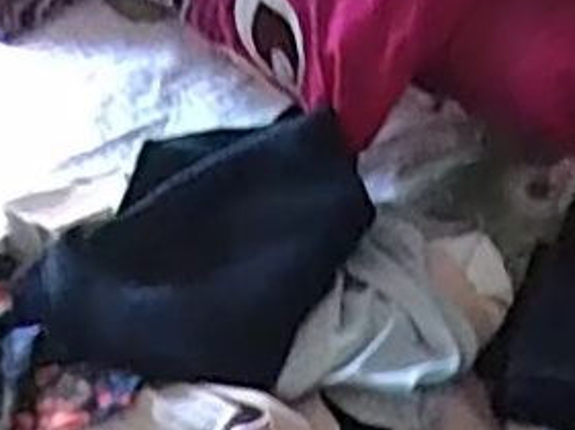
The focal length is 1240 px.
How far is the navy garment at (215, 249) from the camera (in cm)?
106.8
